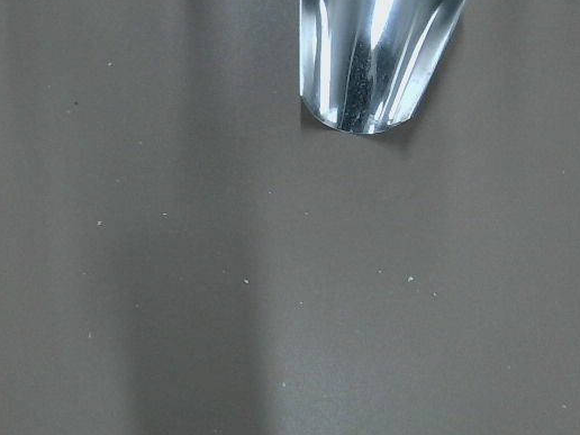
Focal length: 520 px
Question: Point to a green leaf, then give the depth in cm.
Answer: The camera can't see the green leaf from here.

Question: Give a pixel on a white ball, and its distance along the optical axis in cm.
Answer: I can't see the white ball here.

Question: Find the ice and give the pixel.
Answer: I'd need a view that shows the ice, and this one doesn't.

